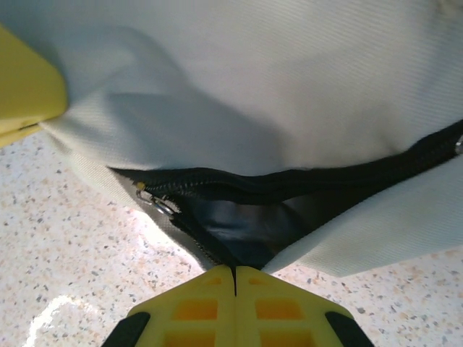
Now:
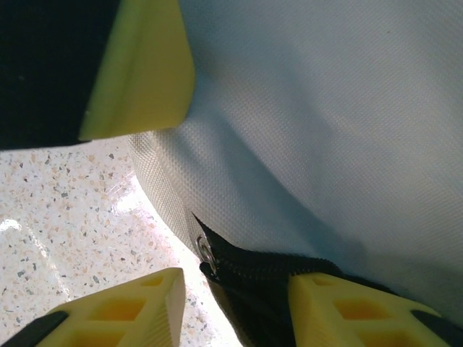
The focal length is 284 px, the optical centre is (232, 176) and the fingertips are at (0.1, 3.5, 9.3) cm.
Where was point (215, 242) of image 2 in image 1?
[138, 179]
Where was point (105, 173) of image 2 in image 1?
[61, 187]
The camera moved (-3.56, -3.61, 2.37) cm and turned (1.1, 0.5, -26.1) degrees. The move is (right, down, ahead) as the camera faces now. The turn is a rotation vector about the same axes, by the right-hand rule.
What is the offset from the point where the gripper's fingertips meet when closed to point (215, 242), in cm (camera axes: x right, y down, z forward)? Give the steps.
Same point in image 1: (138, 179)
Lens distortion: small
With the camera's turn undone = (138, 179) rotated by (-1.1, -0.5, 26.1) degrees = (142, 142)
Shift in y = 142 - 242 = -100 px
Pixels from centre = 142 - 176 = -34 px
Depth = (focal length * move down - pixels from centre * move ahead) / shift = (284 * (-3.61) - (-34) * 2.37) / (-100) = (-1025.24 - (-80.58)) / (-100) = -944.66 / (-100) = 9.4 cm
Right of the camera = (x - centre x) * depth / focal length = (215 - 232) * 9.4 / 284 = -0.6 cm
Down from the camera = (y - centre y) * depth / focal length = (242 - 176) * 9.4 / 284 = 2.2 cm
From the fingertips = (right, down, depth) - fingertips = (-0.6, 2.2, 9.4) - (0.1, 3.5, 9.3) = (-0.7, -1.3, 0.1) cm
Is that point where the fingertips would close? maybe
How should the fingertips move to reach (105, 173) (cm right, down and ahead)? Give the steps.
Same point in image 1: (61, 187)
Lens distortion: small
With the camera's turn undone = (61, 187) rotated by (-1.1, -0.5, 26.1) degrees = (69, 115)
Shift in y = 115 - 173 = -58 px
Pixels from centre = 115 - 176 = -61 px
Depth = (focal length * move down - pixels from centre * move ahead) / shift = (284 * (-3.61) - (-61) * 2.37) / (-58) = (-1025.24 - (-144.57)) / (-58) = -880.67 / (-58) = 15.2 cm
Right of the camera = (x - centre x) * depth / focal length = (105 - 232) * 15.2 / 284 = -6.8 cm
Down from the camera = (y - centre y) * depth / focal length = (173 - 176) * 15.2 / 284 = -0.2 cm
From the fingertips = (right, down, depth) - fingertips = (-6.8, -0.2, 15.2) - (0.1, 3.5, 9.3) = (-6.9, -3.7, 5.9) cm
Is that point where the fingertips would close? no
